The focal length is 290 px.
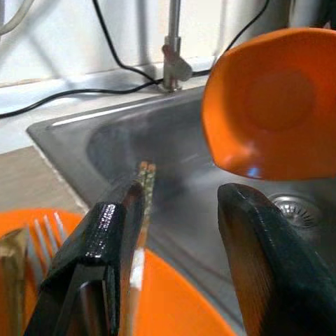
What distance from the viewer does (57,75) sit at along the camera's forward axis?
1.421ft

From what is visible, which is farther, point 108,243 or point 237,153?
point 237,153

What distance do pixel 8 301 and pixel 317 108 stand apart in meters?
0.370

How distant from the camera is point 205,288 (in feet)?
0.558

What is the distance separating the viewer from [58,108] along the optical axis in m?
0.422

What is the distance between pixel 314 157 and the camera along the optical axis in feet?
1.214

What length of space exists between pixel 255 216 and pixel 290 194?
1.813 ft

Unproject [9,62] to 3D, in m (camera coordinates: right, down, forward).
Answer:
(-0.222, -0.148, 0.382)

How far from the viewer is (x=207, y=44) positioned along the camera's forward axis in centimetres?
59.7

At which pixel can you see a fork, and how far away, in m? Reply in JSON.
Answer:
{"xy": [48, 234], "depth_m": 0.174}

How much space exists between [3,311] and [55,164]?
17.0cm

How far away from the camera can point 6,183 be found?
0.834 ft

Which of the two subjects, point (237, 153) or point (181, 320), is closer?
point (181, 320)

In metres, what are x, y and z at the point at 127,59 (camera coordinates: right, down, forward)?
(-0.072, -0.193, 0.498)

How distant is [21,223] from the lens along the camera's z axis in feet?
0.602

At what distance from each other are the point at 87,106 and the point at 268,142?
0.897ft

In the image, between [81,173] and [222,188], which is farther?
[81,173]

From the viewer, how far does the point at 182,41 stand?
0.552m
